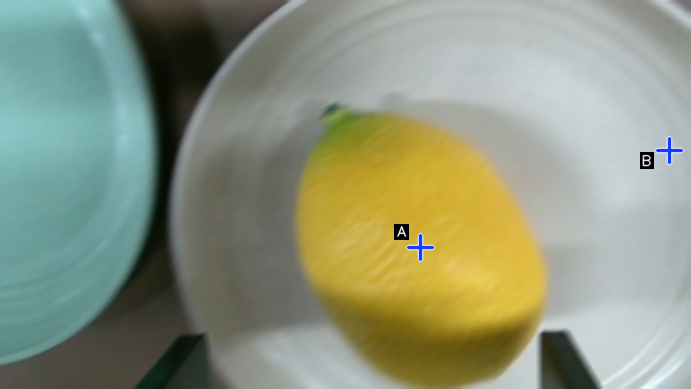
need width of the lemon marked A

Approx. 2.5 in

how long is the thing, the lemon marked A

Approx. 3.8 in

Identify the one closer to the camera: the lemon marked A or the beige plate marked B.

The lemon

